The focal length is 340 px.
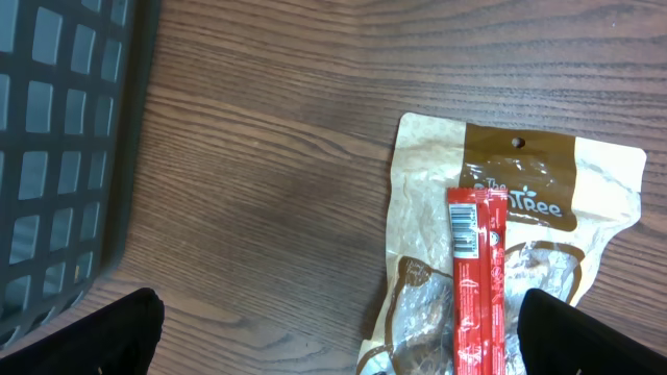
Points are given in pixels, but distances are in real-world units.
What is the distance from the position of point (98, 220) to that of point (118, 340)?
19.6cm

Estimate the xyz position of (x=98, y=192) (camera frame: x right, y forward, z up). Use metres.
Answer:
(-0.162, 0.230, -0.002)

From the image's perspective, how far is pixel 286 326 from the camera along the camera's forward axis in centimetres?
26.8

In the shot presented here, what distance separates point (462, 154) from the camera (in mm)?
219

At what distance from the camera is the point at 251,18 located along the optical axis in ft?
0.831

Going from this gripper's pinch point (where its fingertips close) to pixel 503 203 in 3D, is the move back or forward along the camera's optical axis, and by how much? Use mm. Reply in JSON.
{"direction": "forward", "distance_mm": 108}

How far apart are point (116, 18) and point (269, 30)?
0.098 m

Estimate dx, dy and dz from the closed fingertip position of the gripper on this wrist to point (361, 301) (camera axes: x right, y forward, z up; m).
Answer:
(0.021, 0.160, -0.052)

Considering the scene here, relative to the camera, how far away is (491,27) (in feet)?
0.740

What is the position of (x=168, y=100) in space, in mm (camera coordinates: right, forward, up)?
(-133, 270, 71)

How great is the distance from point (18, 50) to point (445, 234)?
0.245 m

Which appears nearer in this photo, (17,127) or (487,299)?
(17,127)

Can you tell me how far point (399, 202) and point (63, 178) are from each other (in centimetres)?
20.6

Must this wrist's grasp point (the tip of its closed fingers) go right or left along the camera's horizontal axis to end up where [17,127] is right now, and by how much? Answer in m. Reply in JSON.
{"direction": "left", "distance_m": 0.155}

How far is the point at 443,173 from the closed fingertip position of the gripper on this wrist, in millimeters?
147

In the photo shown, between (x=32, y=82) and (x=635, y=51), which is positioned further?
(x=635, y=51)

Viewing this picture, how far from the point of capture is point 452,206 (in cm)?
20.6

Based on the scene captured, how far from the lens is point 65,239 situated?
0.687 feet

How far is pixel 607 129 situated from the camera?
21.8cm

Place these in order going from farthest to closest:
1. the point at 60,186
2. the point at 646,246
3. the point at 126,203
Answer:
the point at 126,203 > the point at 646,246 > the point at 60,186

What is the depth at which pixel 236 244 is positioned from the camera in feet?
0.885

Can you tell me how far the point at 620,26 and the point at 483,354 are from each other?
8.81 inches

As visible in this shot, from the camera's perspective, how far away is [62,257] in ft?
0.689

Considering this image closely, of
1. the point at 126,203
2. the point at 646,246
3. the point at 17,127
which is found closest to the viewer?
the point at 17,127

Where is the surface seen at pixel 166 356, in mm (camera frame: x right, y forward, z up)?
(-146, 290, -146)

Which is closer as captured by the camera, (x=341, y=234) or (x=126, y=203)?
(x=341, y=234)

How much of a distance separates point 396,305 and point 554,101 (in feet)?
0.569
